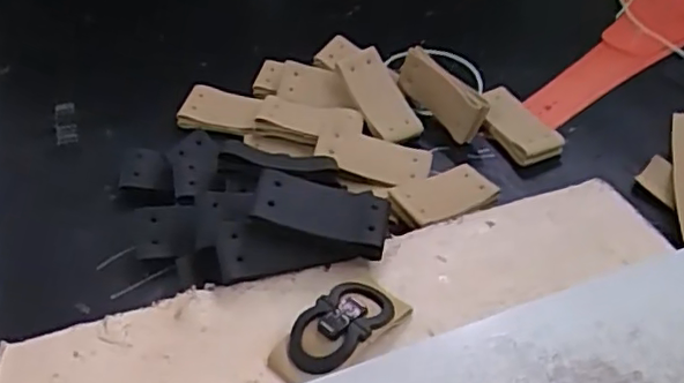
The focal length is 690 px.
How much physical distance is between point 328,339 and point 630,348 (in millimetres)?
113

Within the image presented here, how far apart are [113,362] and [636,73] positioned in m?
0.40

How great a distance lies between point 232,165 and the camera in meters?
0.34

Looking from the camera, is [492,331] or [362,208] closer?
[492,331]

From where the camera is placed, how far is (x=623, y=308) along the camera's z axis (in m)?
0.27

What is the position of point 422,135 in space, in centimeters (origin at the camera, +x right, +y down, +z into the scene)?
(4.9, -3.4, 42.0)

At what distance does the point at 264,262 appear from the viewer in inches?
11.91

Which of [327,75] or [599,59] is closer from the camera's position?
[327,75]

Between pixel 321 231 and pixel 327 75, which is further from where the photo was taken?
pixel 327 75

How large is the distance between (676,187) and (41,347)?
0.33 metres

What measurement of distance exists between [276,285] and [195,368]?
5.1cm

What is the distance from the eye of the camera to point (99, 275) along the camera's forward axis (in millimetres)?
341

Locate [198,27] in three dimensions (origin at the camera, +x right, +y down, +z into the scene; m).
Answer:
(-0.133, -0.152, 0.636)

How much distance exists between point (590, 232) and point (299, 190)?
0.14 meters

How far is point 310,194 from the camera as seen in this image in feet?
1.02

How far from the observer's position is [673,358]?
253 mm

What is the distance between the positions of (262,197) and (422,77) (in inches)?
6.75

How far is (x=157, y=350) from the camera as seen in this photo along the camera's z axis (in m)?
0.28

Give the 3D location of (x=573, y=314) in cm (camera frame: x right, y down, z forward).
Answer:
(9.0, 4.8, 26.8)

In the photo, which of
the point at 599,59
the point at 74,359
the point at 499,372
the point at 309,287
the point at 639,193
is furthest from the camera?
the point at 599,59

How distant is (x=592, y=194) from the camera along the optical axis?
35.5cm

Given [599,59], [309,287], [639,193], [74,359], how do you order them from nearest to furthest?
[74,359]
[309,287]
[639,193]
[599,59]

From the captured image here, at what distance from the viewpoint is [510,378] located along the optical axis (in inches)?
9.69
